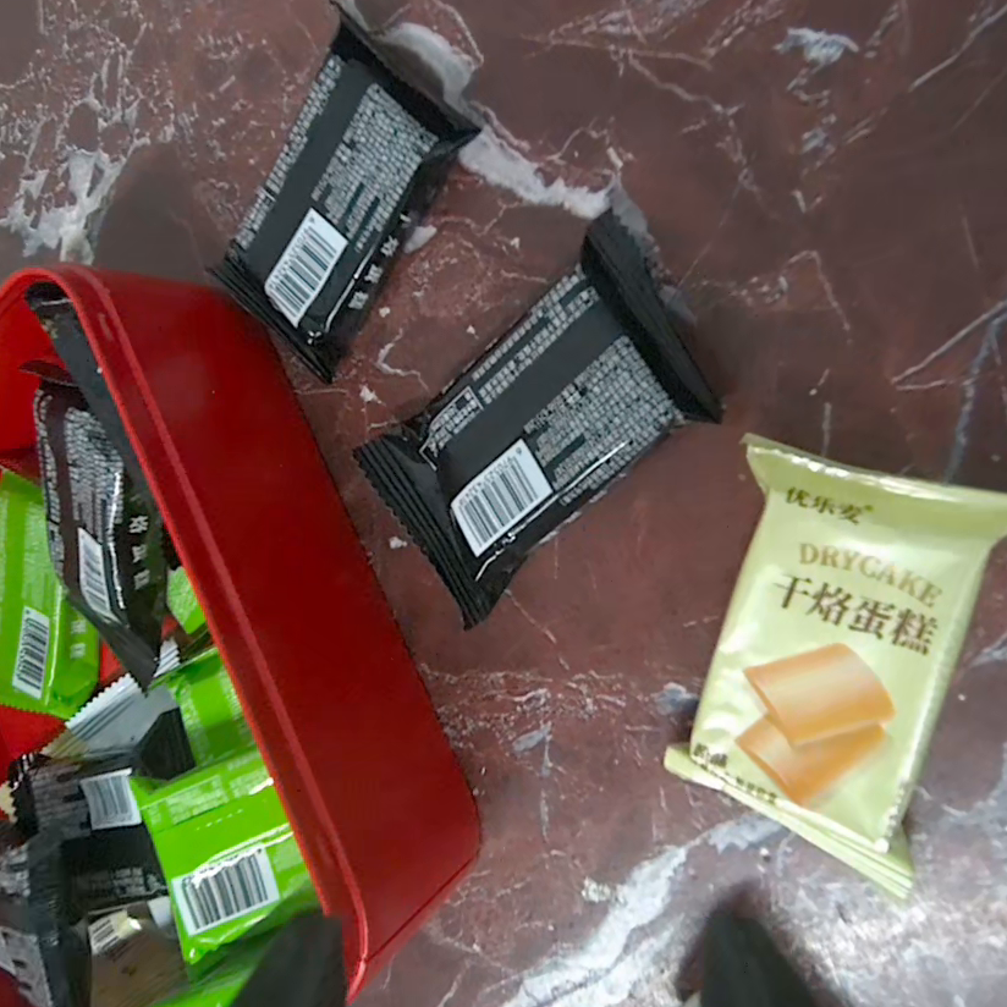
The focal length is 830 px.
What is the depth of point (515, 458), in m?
0.20
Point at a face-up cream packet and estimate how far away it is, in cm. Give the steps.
Location: (868, 550)
Opposite edges: (802, 835), (890, 475)
Span in pixels = √((890 − 802)² + (835 − 475)²) = 371 px
Real span ≈ 7.4 cm
Depth = focal length × real span ÷ span in pixels = 830 × 7.4 ÷ 371 = 16.6 cm
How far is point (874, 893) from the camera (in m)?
0.18
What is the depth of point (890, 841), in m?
0.17
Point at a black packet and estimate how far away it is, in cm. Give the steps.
Location: (590, 378)
Opposite edges: (407, 530), (668, 310)
Span in pixels = √((668 − 407)² + (530 − 310)²) = 341 px
Real span ≈ 8.4 cm
Depth = focal length × real span ÷ span in pixels = 830 × 8.4 ÷ 341 = 20.4 cm
